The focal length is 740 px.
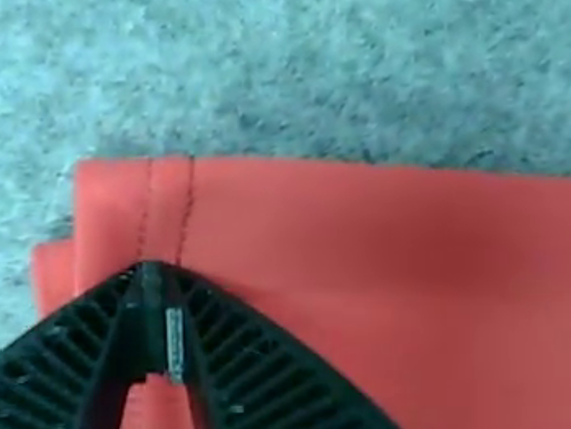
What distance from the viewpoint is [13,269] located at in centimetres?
11.9

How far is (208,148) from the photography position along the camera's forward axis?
11.5cm

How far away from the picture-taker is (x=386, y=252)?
0.120m

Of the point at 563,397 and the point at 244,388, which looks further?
the point at 563,397

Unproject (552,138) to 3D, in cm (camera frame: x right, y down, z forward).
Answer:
(4.1, -1.2, 12.2)

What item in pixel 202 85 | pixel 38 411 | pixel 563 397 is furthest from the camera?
pixel 563 397

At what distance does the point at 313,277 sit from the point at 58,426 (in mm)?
48

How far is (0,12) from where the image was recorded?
102mm

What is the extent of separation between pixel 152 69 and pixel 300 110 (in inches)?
0.92

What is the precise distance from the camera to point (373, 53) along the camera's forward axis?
11.2 centimetres

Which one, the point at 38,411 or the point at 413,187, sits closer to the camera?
the point at 38,411

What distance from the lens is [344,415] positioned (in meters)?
0.090

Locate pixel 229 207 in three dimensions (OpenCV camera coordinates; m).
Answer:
(-0.009, -0.001, 0.115)

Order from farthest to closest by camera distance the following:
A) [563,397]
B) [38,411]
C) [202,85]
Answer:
1. [563,397]
2. [202,85]
3. [38,411]

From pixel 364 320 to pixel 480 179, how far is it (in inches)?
1.14

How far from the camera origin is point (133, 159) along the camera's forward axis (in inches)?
4.45

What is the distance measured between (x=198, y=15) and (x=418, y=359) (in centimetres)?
6.6

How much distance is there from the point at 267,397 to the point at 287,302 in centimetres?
3.1

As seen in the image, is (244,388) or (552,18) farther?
(552,18)

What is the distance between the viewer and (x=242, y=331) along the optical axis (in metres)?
0.102

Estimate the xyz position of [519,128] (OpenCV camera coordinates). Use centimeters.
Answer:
(3.6, -1.3, 12.0)

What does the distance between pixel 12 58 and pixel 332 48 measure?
0.156ft

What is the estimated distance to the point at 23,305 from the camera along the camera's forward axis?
4.80 inches
